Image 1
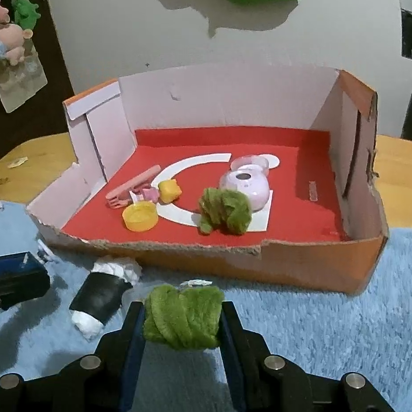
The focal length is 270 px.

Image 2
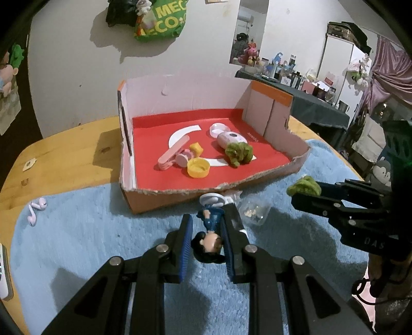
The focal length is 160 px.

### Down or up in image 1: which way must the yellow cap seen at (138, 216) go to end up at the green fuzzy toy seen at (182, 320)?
Down.

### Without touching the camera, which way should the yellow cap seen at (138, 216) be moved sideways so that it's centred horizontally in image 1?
Right.

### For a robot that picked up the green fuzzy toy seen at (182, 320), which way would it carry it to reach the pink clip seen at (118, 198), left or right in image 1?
Left.

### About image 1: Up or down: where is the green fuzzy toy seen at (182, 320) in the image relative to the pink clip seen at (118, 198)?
Down.

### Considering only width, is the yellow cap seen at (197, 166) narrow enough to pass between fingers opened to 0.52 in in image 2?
Nope.

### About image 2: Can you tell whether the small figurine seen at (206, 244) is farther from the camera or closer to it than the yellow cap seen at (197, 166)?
Closer.

